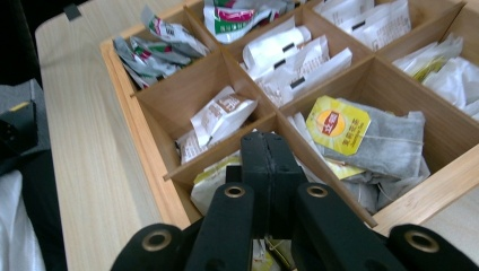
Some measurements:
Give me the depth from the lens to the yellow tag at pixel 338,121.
5.5 inches
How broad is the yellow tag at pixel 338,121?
1.3 inches
